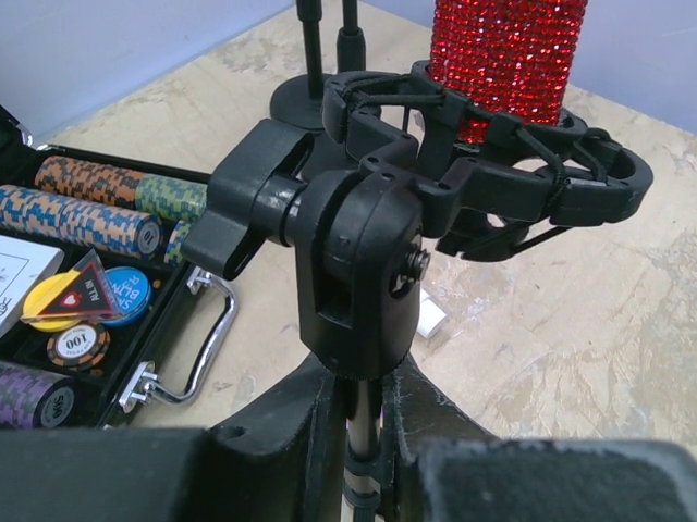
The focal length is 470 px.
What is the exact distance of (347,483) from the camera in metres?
0.123

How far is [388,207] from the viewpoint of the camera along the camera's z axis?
0.250 feet

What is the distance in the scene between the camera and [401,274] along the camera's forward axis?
0.261 feet

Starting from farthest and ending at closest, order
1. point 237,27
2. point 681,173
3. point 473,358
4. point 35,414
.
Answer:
point 237,27, point 681,173, point 473,358, point 35,414

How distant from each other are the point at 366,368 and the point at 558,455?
57 millimetres

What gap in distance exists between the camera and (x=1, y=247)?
0.403 m

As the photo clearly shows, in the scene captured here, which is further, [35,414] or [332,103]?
[35,414]

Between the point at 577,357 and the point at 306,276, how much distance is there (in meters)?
0.346

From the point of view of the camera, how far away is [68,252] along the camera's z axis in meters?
0.405

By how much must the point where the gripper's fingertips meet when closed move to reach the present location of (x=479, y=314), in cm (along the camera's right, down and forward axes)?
(10.5, 2.0, 23.6)

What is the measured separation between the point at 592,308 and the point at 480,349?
0.363 ft

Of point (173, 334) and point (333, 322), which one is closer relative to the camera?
point (333, 322)

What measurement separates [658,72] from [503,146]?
56.4 cm

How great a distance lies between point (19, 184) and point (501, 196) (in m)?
0.468

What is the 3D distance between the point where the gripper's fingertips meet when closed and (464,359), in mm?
236

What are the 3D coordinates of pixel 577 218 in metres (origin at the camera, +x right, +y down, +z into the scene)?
(0.055, -0.010, 0.107)

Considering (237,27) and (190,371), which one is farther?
(237,27)

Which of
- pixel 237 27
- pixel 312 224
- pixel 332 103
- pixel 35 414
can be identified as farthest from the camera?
pixel 237 27

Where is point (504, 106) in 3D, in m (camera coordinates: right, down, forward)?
(0.039, -0.039, 0.114)

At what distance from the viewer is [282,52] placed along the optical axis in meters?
0.629

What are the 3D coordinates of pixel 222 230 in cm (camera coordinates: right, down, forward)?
(-2.2, -0.6, 8.6)

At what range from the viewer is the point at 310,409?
0.283 ft

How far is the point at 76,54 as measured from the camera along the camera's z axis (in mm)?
539

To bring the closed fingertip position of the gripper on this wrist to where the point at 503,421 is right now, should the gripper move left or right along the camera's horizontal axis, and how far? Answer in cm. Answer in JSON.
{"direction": "right", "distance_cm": 10.8}

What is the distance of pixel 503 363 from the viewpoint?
0.358 meters

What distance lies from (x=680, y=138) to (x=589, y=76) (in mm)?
138

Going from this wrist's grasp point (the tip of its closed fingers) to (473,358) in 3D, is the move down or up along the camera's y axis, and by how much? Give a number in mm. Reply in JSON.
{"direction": "down", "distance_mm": 51}
